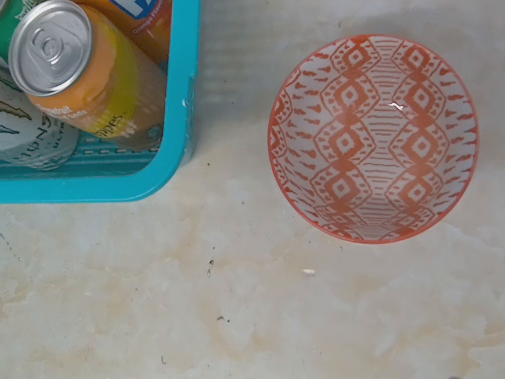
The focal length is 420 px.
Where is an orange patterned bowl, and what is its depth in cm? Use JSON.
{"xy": [371, 120], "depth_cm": 28.2}
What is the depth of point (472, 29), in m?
0.289
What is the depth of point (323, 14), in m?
0.319
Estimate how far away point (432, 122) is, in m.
0.261
